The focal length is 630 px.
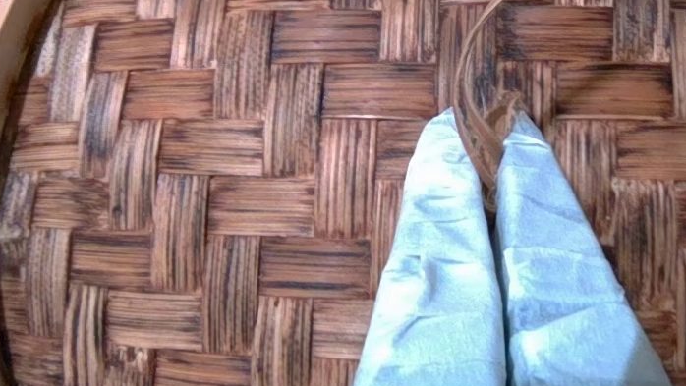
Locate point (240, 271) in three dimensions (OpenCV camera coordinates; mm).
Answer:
(-23, 18, 149)

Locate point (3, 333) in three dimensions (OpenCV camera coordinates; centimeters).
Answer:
(-8.4, 3.4, 17.1)

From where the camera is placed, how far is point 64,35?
17.1 centimetres

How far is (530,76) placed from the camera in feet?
0.437

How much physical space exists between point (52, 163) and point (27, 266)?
0.086 ft

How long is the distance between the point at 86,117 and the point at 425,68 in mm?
87

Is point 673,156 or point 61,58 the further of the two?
point 61,58

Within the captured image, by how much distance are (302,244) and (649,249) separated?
7.5cm

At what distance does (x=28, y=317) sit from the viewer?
0.549ft

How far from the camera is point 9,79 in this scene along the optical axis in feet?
0.550

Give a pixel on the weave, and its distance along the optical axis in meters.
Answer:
(238, 180), 0.152 meters

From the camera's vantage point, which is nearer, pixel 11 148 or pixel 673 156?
pixel 673 156

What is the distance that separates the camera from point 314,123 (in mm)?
147

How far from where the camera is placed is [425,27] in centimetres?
14.1

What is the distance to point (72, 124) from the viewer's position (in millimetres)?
168

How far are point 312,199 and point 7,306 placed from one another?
0.277 ft

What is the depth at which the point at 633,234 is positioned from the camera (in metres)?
0.124
